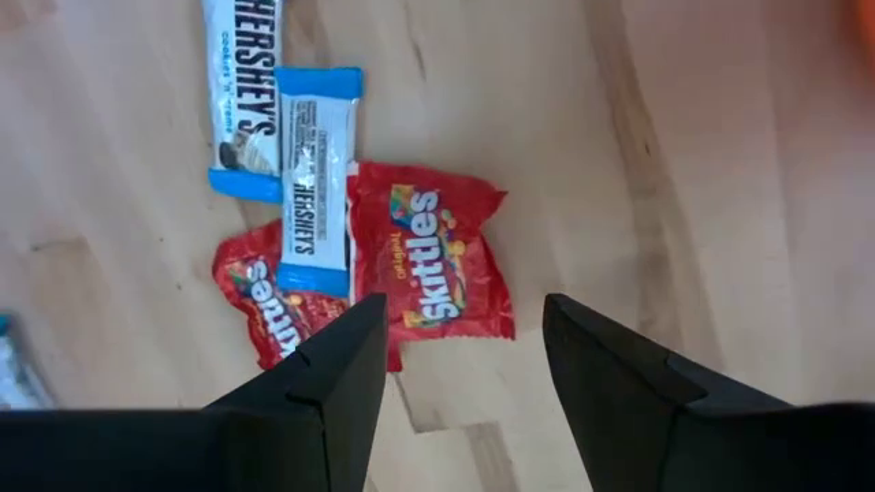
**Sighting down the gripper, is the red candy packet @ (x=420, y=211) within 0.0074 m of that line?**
no

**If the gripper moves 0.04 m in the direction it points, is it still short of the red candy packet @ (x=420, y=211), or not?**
yes

